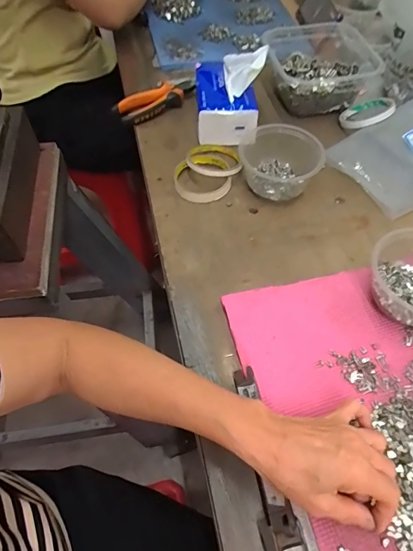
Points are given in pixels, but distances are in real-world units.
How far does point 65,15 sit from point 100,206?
0.460m

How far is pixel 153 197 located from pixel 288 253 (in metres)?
0.207

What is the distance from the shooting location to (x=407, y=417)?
1.236 ft

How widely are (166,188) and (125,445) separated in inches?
29.54

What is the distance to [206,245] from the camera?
1.695 ft

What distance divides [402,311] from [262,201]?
9.47 inches

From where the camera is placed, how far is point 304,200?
0.561 meters

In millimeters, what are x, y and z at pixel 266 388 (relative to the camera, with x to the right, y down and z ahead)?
(62, 116, 397)

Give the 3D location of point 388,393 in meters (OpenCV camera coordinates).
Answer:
(0.188, 0.121, 0.393)

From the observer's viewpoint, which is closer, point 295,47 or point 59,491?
point 59,491

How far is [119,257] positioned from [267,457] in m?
0.725

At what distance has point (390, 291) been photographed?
0.438 meters

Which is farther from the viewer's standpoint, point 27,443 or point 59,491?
point 27,443

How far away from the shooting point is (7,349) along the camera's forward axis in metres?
0.319

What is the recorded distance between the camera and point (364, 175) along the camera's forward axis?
1.861 ft

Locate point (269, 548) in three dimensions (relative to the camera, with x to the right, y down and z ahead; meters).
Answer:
(0.053, 0.229, 0.321)

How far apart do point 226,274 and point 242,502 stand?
25.2 cm

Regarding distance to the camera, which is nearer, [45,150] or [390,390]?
[390,390]

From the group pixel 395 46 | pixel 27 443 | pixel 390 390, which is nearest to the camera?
pixel 390 390

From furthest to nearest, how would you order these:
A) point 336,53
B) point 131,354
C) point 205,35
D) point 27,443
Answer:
point 27,443
point 205,35
point 336,53
point 131,354

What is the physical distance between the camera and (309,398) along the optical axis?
1.288 ft

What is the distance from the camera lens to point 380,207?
1.796 feet

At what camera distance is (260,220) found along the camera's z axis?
54.4 cm
